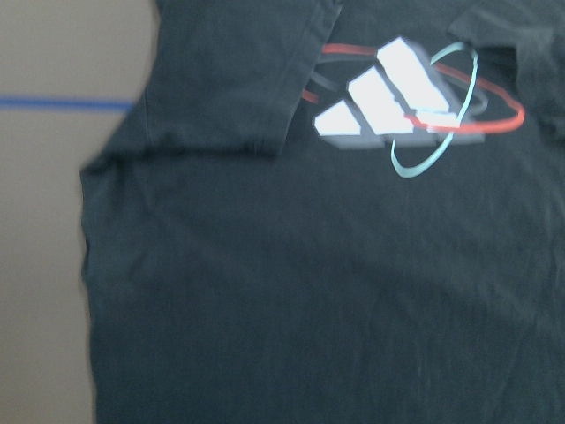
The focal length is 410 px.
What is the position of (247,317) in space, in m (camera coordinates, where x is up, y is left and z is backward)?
(-0.077, 0.026, -0.305)

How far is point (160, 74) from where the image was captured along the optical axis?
1.137 feet

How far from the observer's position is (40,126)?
12.41 inches

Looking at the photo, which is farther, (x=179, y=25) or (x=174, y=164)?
(x=179, y=25)

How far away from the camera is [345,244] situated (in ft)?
1.09

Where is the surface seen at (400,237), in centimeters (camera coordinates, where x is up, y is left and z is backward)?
(-1.9, -9.8, -34.5)

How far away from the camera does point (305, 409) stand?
29.6cm

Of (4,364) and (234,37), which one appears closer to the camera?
(4,364)

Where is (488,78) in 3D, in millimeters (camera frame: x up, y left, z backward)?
(139, -209, -417)

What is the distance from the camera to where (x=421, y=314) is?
0.33 meters

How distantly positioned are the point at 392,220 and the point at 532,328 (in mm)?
152

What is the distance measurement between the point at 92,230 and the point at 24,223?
0.05 meters

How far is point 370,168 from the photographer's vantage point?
363mm

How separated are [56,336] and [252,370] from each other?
0.14m

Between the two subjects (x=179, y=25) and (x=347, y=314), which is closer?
(x=347, y=314)

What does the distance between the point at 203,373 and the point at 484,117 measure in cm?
34.6

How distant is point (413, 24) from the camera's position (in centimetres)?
41.9

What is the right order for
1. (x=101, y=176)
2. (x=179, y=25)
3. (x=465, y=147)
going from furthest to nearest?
(x=465, y=147)
(x=179, y=25)
(x=101, y=176)

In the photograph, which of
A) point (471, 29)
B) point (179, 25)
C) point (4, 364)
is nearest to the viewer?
point (4, 364)

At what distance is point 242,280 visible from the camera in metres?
0.31

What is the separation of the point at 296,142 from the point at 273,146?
0.079 ft

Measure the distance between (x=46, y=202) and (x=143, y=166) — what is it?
0.244ft

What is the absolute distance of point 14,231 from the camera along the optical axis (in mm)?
293
